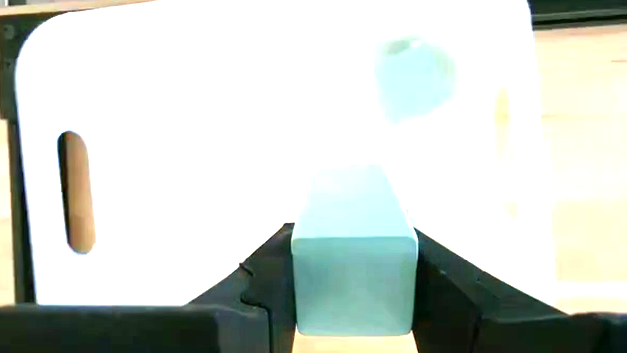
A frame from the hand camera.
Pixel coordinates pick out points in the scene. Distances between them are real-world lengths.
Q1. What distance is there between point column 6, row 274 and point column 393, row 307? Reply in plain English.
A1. About 25.4cm apart.

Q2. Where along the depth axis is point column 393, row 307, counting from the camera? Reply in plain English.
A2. 8.2cm from the camera.

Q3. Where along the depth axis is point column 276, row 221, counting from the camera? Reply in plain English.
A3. Approximately 20.6cm.

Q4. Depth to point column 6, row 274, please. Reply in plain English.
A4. Its depth is about 21.6cm.

